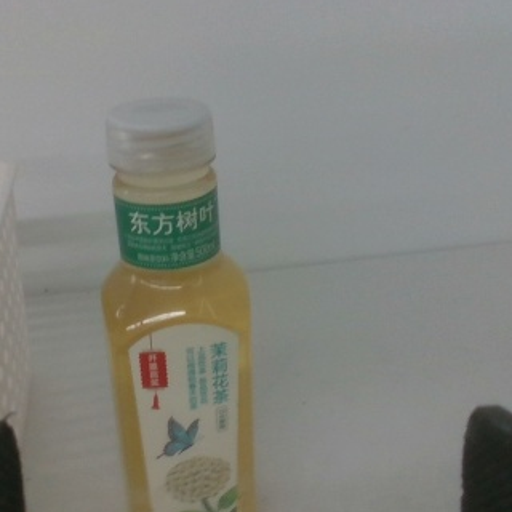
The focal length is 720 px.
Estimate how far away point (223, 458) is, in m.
0.31
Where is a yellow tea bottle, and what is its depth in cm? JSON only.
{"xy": [176, 290], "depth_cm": 27.7}
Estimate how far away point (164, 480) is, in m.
0.31
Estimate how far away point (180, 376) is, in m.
0.29
